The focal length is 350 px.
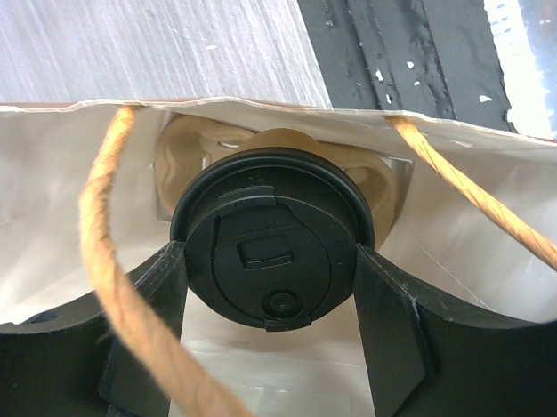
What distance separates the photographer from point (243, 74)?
359mm

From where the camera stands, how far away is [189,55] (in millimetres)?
369

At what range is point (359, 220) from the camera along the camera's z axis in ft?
0.47

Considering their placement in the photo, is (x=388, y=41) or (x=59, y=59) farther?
(x=59, y=59)

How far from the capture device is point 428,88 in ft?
1.04

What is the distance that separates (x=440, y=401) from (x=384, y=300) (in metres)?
0.04

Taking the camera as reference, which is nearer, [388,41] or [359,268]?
[359,268]

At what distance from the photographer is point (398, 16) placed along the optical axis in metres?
0.31

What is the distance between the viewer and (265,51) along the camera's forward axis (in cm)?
34.9

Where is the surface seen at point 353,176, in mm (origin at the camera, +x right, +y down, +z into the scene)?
(67, -29, 313)

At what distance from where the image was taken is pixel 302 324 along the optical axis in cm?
15.9

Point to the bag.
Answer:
(47, 216)

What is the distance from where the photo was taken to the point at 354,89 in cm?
34.0

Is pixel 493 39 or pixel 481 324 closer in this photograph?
pixel 481 324

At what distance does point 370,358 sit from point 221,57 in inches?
13.03

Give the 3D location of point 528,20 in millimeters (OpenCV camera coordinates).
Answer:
(208, -156, 287)

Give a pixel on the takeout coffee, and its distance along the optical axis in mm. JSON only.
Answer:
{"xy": [271, 252], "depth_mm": 141}

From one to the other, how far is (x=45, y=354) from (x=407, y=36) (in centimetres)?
35.0

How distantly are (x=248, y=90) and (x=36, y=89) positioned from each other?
0.900ft
